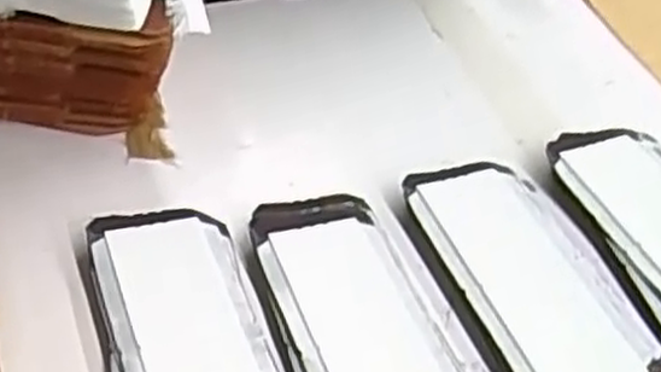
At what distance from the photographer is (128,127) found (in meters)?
0.549

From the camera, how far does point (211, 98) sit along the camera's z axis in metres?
0.582

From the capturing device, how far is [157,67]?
19.67 inches

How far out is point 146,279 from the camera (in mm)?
458

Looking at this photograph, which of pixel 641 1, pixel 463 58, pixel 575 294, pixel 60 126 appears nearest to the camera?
pixel 575 294

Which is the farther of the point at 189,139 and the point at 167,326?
the point at 189,139

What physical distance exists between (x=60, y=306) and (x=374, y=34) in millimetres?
303

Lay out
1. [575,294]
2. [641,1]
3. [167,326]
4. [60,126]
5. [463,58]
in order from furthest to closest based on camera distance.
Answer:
1. [641,1]
2. [463,58]
3. [60,126]
4. [575,294]
5. [167,326]

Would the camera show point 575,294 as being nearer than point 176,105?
Yes

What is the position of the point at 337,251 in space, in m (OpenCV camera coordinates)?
(0.003, 0.035, 0.487)

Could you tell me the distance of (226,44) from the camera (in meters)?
0.626

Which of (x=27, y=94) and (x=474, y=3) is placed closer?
(x=27, y=94)

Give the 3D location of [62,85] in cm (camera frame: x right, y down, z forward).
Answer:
(-15.5, -5.8, 51.4)

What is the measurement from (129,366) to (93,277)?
0.058m

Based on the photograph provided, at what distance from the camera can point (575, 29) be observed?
67.9 cm

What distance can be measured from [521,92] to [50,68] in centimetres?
30.2

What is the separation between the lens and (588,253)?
0.519 metres

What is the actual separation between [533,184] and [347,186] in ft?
0.367

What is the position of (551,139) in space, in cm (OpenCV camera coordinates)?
(13.4, -2.8, 57.1)

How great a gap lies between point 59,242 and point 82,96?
9.3 cm

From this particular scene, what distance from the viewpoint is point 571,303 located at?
1.593 ft

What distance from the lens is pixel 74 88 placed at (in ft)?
1.694

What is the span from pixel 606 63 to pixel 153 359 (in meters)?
0.392
